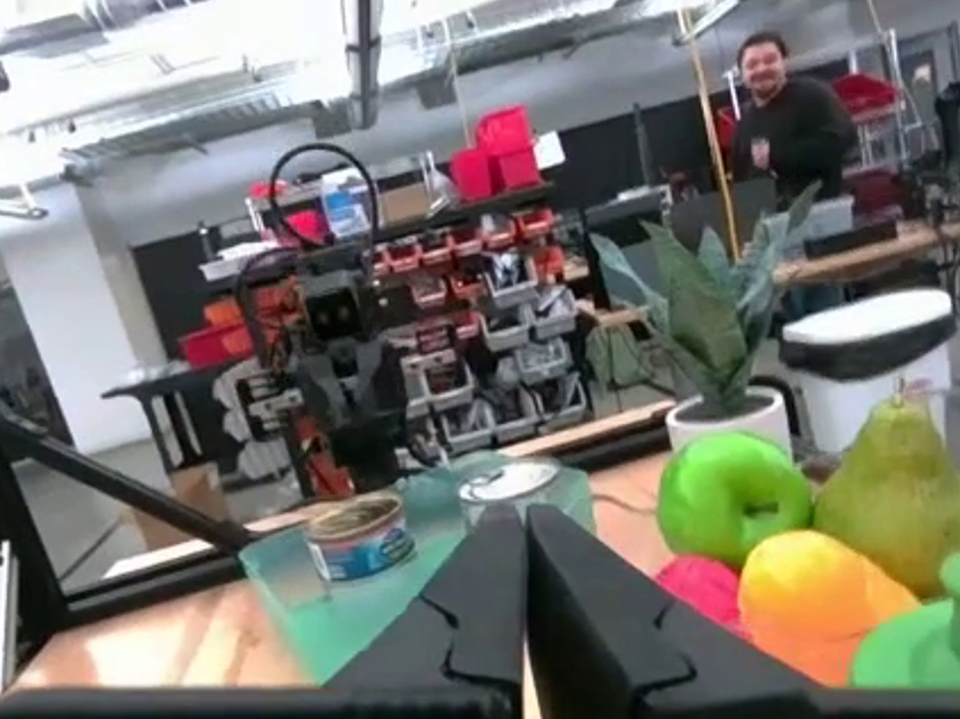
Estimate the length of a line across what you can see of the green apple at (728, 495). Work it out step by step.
True size ≈ 7.4 cm
Edge pixels: (663, 534), (790, 460)
Apparent size = √((790 − 663)² + (534 − 460)²) = 147 px
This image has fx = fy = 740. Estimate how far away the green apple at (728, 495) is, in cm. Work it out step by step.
Distance from the camera = focal length × true size / apparent size = 740 × 7.4 / 147 = 37.3 cm
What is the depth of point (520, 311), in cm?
230.8
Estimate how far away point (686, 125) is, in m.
4.79
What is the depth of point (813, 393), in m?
2.13
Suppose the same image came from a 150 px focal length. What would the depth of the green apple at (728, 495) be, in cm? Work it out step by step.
Distance from the camera = focal length × true size / apparent size = 150 × 7.4 / 147 = 7.6 cm
